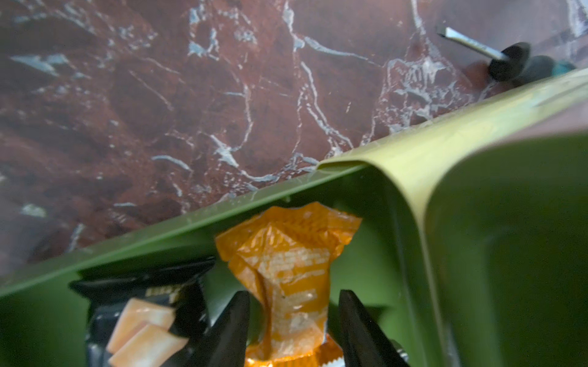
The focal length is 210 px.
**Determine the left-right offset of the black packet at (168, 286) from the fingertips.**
0.052 m to the left.

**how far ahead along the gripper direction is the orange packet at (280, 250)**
0.005 m.

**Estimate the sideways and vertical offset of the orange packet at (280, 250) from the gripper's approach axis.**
0.006 m to the left, 0.023 m up.

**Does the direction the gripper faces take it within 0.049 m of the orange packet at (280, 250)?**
Yes.

